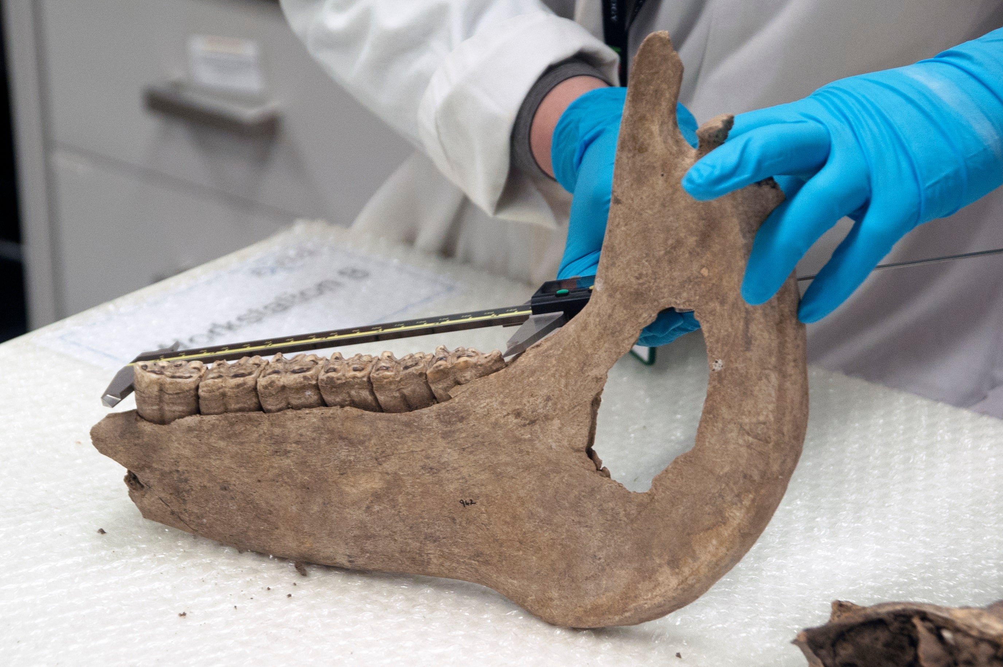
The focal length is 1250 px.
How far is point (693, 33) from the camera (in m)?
0.708
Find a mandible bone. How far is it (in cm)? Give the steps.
Pixel: (533, 423)
Opposite edges: (151, 519), (793, 318)
Size in pixels = √((793 - 151)² + (519 - 318)²) = 673 px
True size ≈ 28.2 cm
Distance from the camera = focal length · true size / size in pixels = 1250 · 28.2 / 673 = 52.4 cm
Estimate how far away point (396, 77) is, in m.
0.735
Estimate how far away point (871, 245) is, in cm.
47.5
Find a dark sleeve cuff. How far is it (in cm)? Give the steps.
Pixel: (533, 102)
Opposite edges: (513, 165), (573, 57)
Size in pixels = √((573 - 513)² + (165 - 57)²) = 124 px
True size ≈ 6.8 cm
Distance from the camera = focal length · true size / size in pixels = 1250 · 6.8 / 124 = 68.5 cm
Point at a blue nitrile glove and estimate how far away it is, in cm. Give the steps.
Pixel: (595, 190)
Opposite edges: (581, 96), (639, 343)
Size in pixels = √((639 - 581)² + (343 - 96)²) = 254 px
True size ≈ 12.5 cm
Distance from the camera = focal length · true size / size in pixels = 1250 · 12.5 / 254 = 61.5 cm
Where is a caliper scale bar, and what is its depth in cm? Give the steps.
Pixel: (378, 332)
Opposite edges: (109, 384), (587, 300)
Size in pixels = √((587 - 109)² + (384 - 300)²) = 485 px
True size ≈ 22.3 cm
Distance from the camera = focal length · true size / size in pixels = 1250 · 22.3 / 485 = 57.5 cm
